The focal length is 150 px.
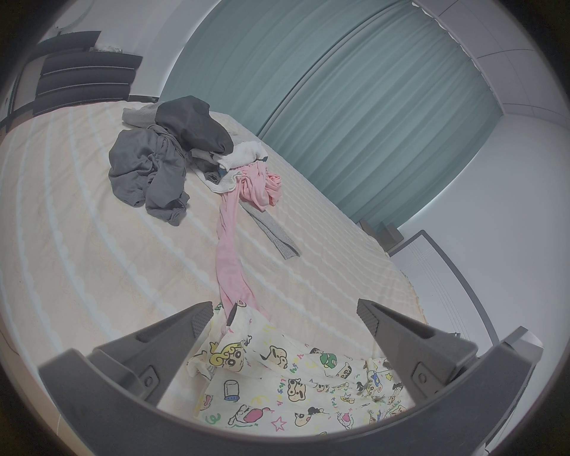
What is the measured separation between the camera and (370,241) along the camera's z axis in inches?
43.27

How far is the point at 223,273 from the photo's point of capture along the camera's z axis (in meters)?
0.248

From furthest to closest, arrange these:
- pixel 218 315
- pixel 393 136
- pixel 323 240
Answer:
pixel 393 136 > pixel 323 240 > pixel 218 315

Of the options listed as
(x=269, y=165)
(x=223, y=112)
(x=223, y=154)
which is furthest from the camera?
(x=223, y=112)

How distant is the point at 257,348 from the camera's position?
7.33 inches

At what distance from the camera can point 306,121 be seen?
1.199 m

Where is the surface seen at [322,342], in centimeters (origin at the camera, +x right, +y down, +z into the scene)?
(8.4, 25.3, 28.5)

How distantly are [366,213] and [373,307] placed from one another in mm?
1732

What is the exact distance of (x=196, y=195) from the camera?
0.336 metres

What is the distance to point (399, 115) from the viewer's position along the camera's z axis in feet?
3.164

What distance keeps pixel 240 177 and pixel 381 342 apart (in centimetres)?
43.1

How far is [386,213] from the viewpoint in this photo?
151.5 cm

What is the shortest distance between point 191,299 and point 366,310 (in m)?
0.229

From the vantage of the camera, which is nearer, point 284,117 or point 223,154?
point 223,154

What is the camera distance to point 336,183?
1.411 m

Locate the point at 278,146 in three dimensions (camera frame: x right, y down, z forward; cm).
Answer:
(-6.4, -77.8, 135.9)

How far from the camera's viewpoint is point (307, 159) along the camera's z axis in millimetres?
1365

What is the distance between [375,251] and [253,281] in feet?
3.061

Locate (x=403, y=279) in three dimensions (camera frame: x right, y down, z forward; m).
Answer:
(0.779, 0.341, 0.819)

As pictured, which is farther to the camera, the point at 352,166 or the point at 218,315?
the point at 352,166

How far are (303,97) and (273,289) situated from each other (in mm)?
1512

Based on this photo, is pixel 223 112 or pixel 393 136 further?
pixel 223 112

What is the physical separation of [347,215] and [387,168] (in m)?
0.612
